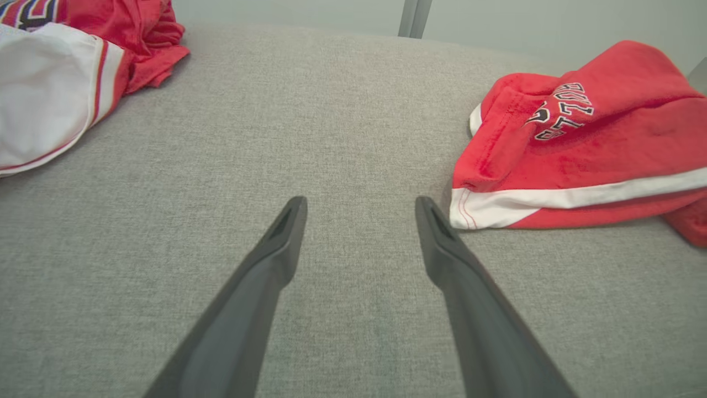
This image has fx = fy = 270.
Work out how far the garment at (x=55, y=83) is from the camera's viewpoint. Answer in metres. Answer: It's 0.18 m away.
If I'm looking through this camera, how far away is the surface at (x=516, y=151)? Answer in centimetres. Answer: The camera is 18 cm from the surface at (x=516, y=151).
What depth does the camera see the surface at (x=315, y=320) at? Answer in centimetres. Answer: Maybe 14 cm.
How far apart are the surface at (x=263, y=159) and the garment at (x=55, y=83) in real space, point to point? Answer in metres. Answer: It comes to 0.16 m.
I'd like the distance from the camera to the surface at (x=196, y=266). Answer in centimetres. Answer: It's about 15 cm away.
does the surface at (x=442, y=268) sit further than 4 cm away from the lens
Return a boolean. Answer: true
